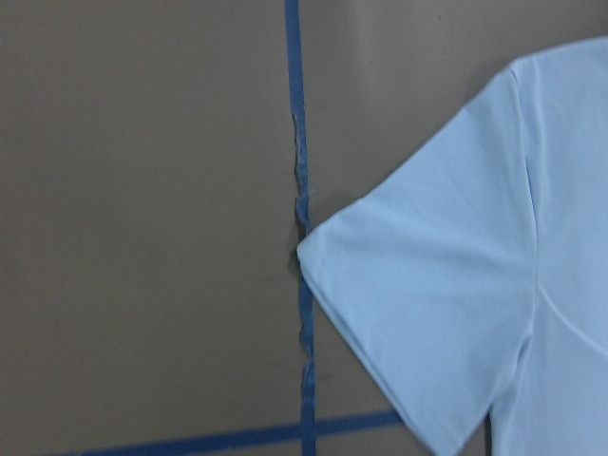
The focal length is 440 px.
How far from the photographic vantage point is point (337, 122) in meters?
0.30

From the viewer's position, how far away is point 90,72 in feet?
0.86

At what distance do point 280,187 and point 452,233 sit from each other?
0.12m

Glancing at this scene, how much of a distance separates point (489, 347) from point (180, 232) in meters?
0.22

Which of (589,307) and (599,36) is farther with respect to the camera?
(599,36)

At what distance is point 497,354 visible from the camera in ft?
0.99

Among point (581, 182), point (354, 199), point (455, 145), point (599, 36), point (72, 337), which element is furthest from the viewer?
point (599, 36)

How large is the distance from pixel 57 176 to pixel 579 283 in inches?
14.20

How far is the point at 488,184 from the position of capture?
0.32m

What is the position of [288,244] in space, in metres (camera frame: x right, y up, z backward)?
(-0.010, -0.009, -0.278)

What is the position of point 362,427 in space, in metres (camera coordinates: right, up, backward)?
(0.036, -0.122, -0.272)

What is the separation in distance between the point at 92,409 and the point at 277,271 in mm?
126

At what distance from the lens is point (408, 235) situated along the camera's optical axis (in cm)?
29.4

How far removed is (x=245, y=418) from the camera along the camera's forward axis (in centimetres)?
25.6

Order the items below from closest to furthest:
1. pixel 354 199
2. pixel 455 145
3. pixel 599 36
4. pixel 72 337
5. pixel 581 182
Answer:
pixel 72 337, pixel 354 199, pixel 455 145, pixel 581 182, pixel 599 36

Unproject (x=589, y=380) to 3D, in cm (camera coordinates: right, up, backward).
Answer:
(20.6, -10.8, -31.8)

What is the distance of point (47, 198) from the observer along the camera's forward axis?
0.25 m

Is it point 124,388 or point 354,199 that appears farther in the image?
point 354,199

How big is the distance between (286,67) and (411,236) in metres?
0.14

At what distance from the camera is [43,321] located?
23.8 cm

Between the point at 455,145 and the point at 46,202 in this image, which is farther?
the point at 455,145

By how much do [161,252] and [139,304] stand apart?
3.2cm

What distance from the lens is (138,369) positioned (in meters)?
0.25
